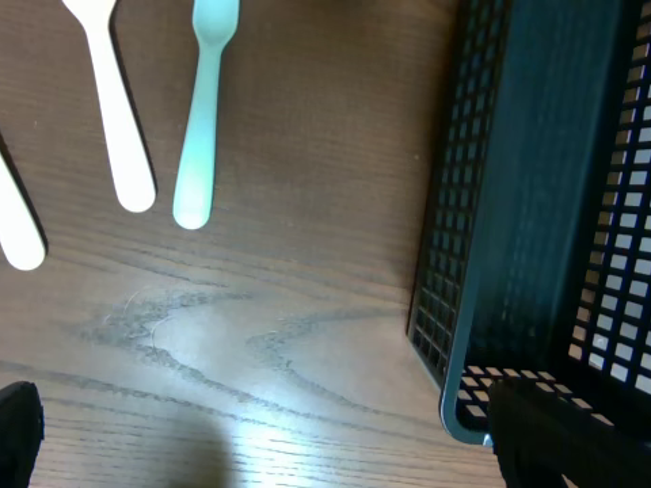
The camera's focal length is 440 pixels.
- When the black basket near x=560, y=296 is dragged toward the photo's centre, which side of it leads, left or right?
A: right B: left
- B
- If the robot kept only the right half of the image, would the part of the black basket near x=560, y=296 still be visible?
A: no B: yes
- B
